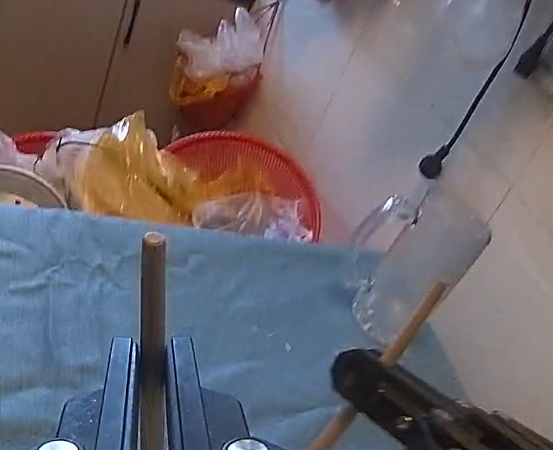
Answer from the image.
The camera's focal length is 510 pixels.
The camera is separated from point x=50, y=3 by 109.9 centimetres.
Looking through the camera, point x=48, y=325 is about 35.0 centimetres away.
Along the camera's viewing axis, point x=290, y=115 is 110.5 centimetres out.
